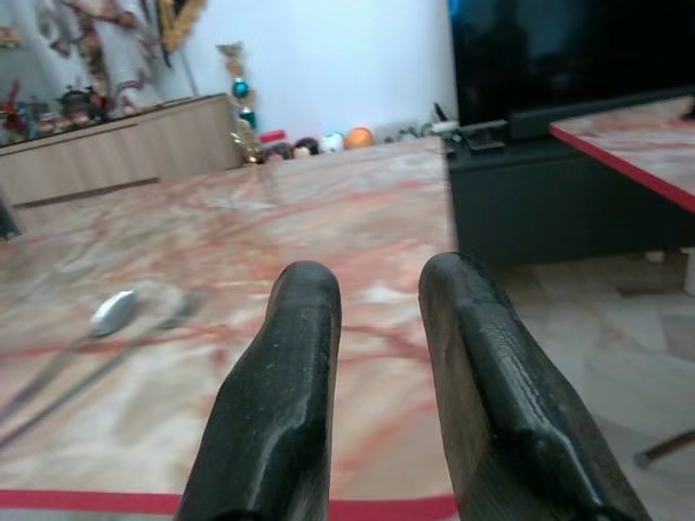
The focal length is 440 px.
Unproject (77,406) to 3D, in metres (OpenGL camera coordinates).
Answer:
(-0.185, -0.097, -0.297)

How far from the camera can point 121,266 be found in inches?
21.84

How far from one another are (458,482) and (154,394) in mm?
271

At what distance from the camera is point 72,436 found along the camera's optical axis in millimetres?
270

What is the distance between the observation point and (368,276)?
0.392 metres

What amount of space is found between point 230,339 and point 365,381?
0.125m

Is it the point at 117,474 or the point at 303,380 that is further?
the point at 117,474

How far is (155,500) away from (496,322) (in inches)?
8.54

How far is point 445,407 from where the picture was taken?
3.18 inches

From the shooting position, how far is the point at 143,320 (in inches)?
15.61

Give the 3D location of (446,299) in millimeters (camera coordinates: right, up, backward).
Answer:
(18, -7, -85)

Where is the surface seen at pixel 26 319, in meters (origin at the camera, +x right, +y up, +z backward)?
(-0.337, -0.058, -0.456)

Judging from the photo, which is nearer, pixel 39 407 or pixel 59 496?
pixel 59 496

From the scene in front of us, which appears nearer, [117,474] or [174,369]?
[117,474]

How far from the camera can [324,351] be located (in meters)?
0.069

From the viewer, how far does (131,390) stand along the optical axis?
302 mm

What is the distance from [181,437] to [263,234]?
338 mm

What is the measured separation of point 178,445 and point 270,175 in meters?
0.717

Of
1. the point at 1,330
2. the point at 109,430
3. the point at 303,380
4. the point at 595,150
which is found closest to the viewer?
the point at 303,380

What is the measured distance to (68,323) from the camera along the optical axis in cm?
42.2

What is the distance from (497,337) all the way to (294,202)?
629 mm

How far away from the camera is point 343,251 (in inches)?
18.02

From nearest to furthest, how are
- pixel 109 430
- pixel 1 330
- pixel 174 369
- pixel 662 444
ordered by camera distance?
1. pixel 109 430
2. pixel 174 369
3. pixel 1 330
4. pixel 662 444
